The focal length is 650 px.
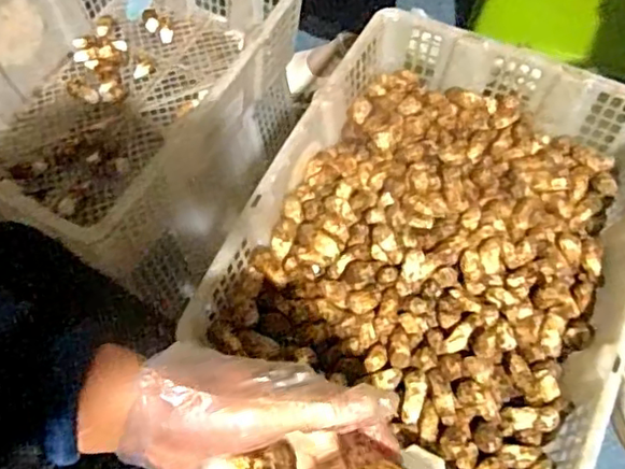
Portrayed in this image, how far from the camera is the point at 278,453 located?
34.0 cm

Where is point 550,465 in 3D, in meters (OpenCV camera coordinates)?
(0.194, 0.188, 0.554)

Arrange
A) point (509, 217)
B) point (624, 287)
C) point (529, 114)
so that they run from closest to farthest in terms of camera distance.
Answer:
point (624, 287) < point (509, 217) < point (529, 114)

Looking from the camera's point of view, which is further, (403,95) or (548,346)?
(403,95)

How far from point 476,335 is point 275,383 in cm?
31.4

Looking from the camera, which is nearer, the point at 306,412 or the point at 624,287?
the point at 306,412

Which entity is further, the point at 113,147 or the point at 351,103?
the point at 113,147

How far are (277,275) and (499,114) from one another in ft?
1.13

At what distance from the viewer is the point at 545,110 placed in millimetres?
752

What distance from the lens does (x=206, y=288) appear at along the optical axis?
0.58 meters

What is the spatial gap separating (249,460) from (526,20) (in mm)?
870

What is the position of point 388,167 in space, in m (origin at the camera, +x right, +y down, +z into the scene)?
(0.083, -0.074, 0.707)

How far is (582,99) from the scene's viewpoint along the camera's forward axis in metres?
0.72

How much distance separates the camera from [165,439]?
0.33 m

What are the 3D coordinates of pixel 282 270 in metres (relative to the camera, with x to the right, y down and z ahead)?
(-0.030, 0.034, 0.633)

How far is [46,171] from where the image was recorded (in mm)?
814

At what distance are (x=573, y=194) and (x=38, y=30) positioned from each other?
71.7 cm

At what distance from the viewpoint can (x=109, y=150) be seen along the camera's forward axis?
0.83 m

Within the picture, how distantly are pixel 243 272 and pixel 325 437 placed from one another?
29.1 cm

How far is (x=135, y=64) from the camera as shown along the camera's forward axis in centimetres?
90.9

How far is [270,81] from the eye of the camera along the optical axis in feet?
2.95

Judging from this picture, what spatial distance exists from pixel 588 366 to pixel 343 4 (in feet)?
2.39

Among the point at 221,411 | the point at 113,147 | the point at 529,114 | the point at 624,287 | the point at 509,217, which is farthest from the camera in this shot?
the point at 113,147
